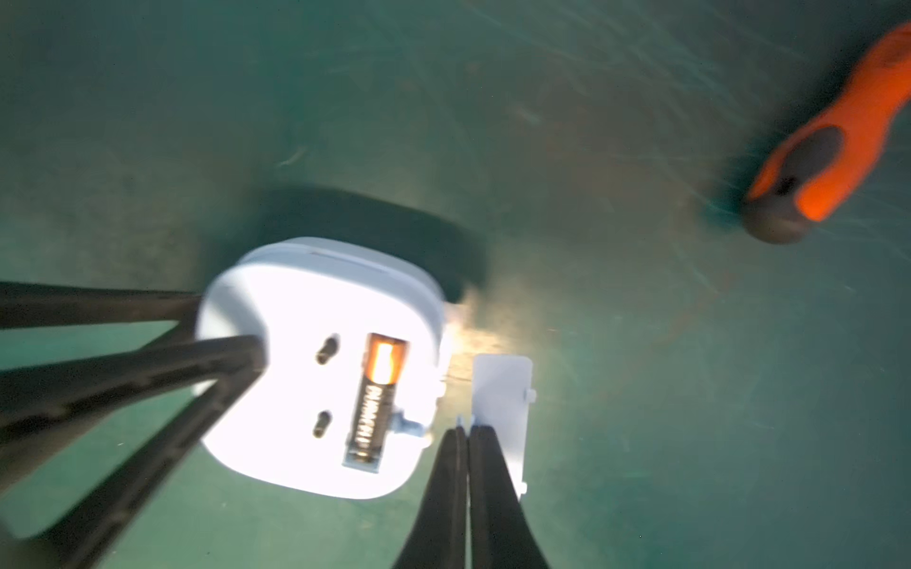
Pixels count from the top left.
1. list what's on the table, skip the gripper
white device with a battery, small white cover, orange and black handled tool
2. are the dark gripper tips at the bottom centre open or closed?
They look closed, with the tips close together.
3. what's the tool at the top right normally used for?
probably driving screws
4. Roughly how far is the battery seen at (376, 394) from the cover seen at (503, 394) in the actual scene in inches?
The 3D distance between the battery seen at (376, 394) and the cover seen at (503, 394) comes to 2.0 inches.
